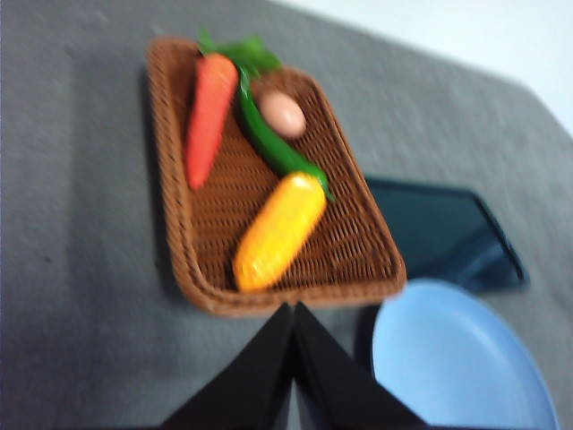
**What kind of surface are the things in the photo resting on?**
A dark grey surface

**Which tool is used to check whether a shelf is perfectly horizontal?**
A spirit level

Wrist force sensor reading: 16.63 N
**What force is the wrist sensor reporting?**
16.63 N

**Measure how much further back the spot at column 508, row 264 is relative to the long green vegetable at column 269, row 148. [inches]**
About 4.6 inches

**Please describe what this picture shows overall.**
A brown woven basket holds a red-orange carrot, a long green vegetable, a yellow piece that looks like corn, and a small pinkish-brown egg-shaped item. To the right of it are a dark rectangular item and a light blue round dish. Dark gripper parts show at the bottom edge.

**the depth at the red-orange carrot at column 208, row 116? [inches]**
About 15.1 inches

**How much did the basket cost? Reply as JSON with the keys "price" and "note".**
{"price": null, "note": "The price can't be told from the photo."}

